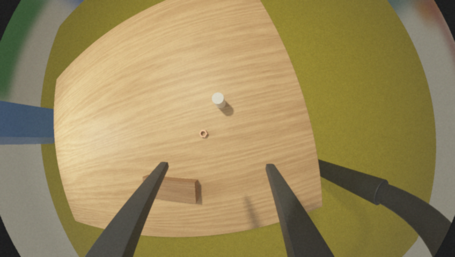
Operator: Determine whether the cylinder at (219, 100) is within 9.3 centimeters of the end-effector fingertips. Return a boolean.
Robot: false
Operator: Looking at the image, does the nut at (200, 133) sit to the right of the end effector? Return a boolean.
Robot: false
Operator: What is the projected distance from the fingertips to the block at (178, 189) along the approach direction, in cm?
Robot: 12.2 centimeters
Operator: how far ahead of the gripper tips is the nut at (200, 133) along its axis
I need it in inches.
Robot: 7.7 inches
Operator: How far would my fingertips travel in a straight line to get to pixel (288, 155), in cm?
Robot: 25.0 centimeters
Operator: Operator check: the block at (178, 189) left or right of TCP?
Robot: left
